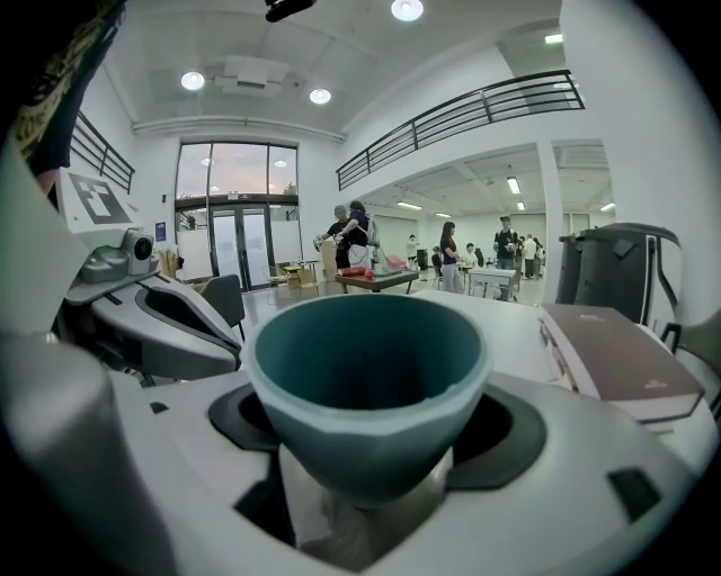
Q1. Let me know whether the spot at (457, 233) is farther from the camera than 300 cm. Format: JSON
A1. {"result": true}

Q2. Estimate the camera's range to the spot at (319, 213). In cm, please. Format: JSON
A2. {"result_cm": 534.6}

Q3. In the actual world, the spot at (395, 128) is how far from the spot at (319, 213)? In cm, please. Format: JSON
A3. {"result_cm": 340.5}

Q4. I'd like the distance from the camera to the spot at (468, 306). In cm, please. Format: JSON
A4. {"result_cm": 42.6}

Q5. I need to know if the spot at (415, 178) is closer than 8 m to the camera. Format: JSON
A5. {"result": true}

